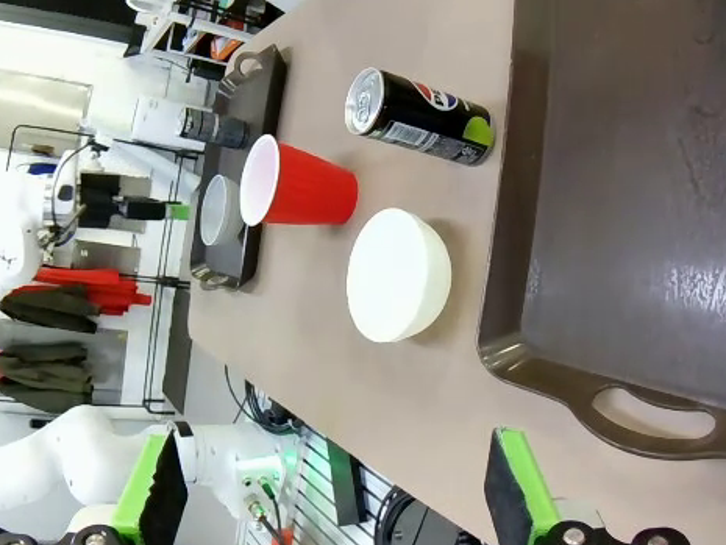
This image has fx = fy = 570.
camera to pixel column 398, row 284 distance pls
0.458 meters
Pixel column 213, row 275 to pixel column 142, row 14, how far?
2.556 meters
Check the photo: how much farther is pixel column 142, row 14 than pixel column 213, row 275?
1.857 meters
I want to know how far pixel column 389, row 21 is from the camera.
0.597 meters
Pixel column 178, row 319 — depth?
4.032 meters
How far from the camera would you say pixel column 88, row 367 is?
3.724 meters
